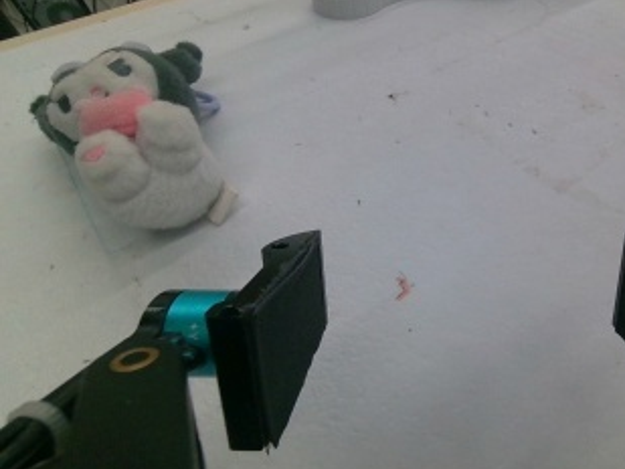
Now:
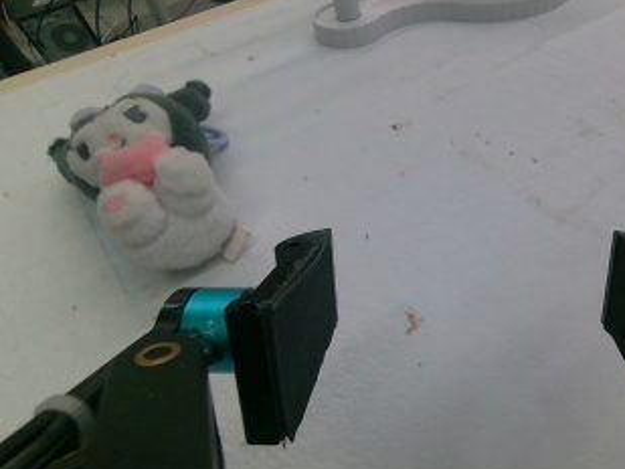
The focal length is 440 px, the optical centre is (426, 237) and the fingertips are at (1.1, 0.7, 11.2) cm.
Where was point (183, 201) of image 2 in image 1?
[166, 154]
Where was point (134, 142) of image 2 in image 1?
[117, 94]
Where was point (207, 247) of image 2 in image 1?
[192, 207]
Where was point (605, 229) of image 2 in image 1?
[606, 201]
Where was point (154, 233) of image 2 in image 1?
[136, 187]
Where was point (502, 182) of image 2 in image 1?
[501, 153]
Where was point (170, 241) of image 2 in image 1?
[153, 197]
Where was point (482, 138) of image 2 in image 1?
[481, 109]
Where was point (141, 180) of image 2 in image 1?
[123, 131]
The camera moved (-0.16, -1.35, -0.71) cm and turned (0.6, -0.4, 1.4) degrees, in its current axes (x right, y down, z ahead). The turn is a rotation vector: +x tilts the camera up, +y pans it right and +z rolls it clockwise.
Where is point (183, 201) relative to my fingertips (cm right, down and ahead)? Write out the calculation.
Match in image 1: (166, 154)
Lens distortion: small
Without the rotation = (166, 154) rotated by (-0.6, 0.4, -1.4) degrees = (169, 165)
Parallax in y = 165 - 201 = -36 px
Pixels from centre = 165 - 237 = -72 px
Depth = (focal length * move down - pixels from centre * move ahead) / parallax = (440 * (-1.35) - (-72) * (-0.71)) / (-36) = (-594 - 51.12) / (-36) = -645.12 / (-36) = 17.9 cm
Right of the camera = (x - centre x) * depth / focal length = (183 - 426) * 17.9 / 440 = -9.9 cm
Down from the camera = (y - centre y) * depth / focal length = (201 - 237) * 17.9 / 440 = -1.5 cm
From the fingertips = (right, down, depth) - fingertips = (-9.9, -1.5, 17.9) - (1.1, 0.7, 11.2) = (-11.0, -2.2, 6.7) cm
Between the fingers? no
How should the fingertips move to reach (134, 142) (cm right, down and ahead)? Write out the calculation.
Match in image 1: (117, 94)
Lens distortion: small
Without the rotation = (117, 94) rotated by (-0.6, 0.4, -1.4) degrees = (119, 107)
Parallax in y = 107 - 142 = -35 px
Pixels from centre = 107 - 237 = -130 px
Depth = (focal length * move down - pixels from centre * move ahead) / parallax = (440 * (-1.35) - (-130) * (-0.71)) / (-35) = (-594 - 92.3) / (-35) = -686.3 / (-35) = 19.6 cm
Right of the camera ~ -13.2 cm
Down from the camera ~ -4.3 cm
From the fingertips = (right, down, depth) - fingertips = (-13.2, -4.3, 19.6) - (1.1, 0.7, 11.2) = (-14.3, -5.0, 8.4) cm
Between the fingers? no
